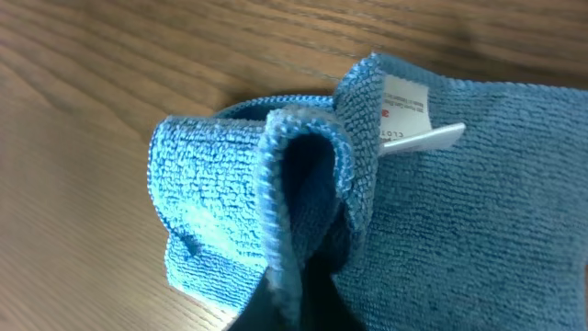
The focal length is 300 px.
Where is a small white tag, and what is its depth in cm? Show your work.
Position in the image: (405, 108)
Opposite edges: (406, 81), (406, 137)
Size in the image = 137 - 81 = 56 px
True size ~ 2.1 cm
Depth = focal length * true size / size in the image = 300 * 2.1 / 56 = 11.2 cm
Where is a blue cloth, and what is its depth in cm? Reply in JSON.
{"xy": [450, 226], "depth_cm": 11.5}
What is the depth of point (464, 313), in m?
0.11
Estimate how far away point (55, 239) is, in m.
0.22
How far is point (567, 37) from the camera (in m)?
0.11
